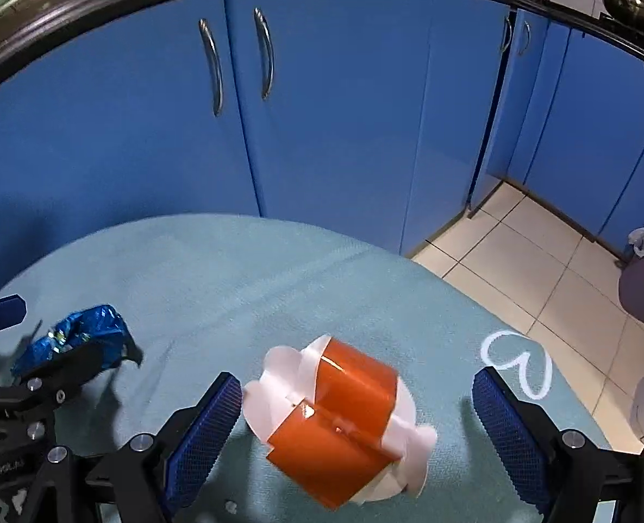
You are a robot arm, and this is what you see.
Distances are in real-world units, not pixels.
- distance from the point at (140, 458) to the point at (573, 36): 130.6 cm
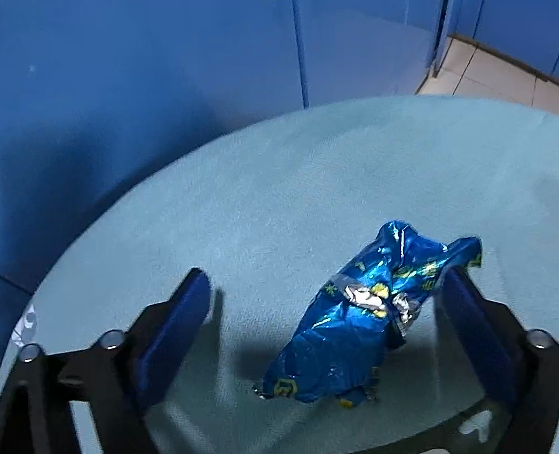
- distance from the point at (172, 399) to the point at (207, 94): 24.2 cm
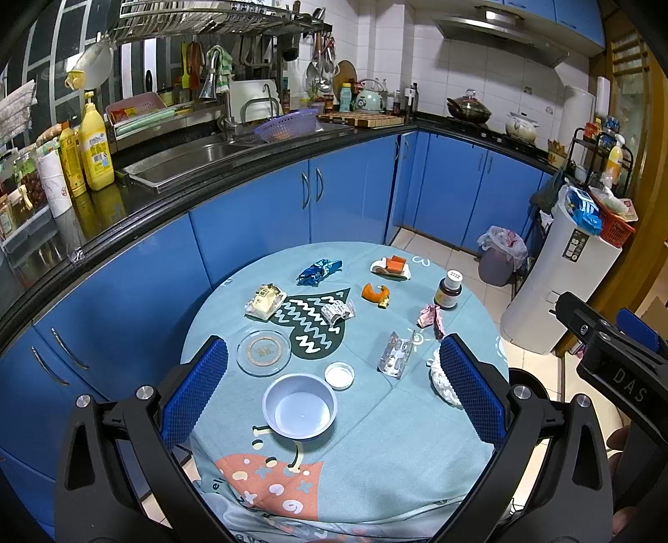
- distance from the point at (290, 444) to the point at (474, 241): 169.1 cm
